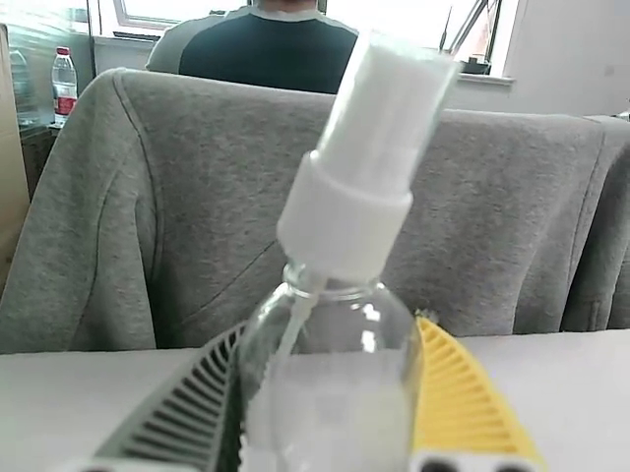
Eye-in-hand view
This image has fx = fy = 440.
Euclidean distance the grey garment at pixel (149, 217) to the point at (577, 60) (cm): 272.5
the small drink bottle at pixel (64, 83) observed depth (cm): 173.9
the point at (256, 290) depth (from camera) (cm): 40.0
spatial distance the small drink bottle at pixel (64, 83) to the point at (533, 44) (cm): 226.9
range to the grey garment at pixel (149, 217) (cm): 36.2
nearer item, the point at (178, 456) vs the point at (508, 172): point at (178, 456)
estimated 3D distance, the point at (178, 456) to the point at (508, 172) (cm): 35.2
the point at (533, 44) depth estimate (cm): 237.4
